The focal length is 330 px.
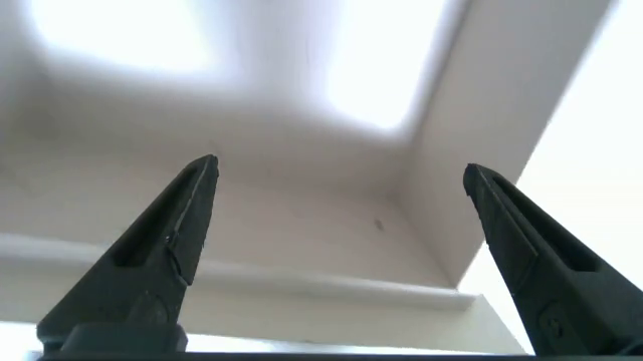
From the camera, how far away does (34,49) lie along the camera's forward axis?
0.24 meters

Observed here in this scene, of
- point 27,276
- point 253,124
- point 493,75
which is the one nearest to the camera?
point 27,276

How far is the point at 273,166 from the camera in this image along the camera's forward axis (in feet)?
1.04

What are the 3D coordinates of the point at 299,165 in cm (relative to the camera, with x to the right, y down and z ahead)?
(-1.8, -1.4, 32.3)

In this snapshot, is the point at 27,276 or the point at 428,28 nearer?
the point at 27,276

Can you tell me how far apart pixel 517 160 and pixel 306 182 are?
0.19 m

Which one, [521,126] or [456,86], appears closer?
[521,126]

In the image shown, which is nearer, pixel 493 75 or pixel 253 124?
pixel 493 75

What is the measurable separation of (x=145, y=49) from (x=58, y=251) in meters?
0.17

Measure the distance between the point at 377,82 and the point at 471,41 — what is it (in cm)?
8.4

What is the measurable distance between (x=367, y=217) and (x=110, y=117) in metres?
0.24

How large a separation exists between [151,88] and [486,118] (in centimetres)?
26.5

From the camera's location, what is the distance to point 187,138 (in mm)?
298

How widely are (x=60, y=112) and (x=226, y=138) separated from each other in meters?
0.13

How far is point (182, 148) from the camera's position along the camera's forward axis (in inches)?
11.84

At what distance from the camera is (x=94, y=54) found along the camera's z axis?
256 mm

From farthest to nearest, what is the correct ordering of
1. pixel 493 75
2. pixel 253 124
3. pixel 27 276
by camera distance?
pixel 253 124, pixel 493 75, pixel 27 276

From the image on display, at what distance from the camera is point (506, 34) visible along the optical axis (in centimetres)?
22.1

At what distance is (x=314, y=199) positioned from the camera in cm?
31.1

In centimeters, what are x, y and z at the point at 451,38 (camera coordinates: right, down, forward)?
(11.6, -12.4, 28.5)

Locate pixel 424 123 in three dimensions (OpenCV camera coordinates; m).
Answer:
(0.100, -0.054, 0.311)

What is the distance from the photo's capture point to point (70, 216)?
214 mm

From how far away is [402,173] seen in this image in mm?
336
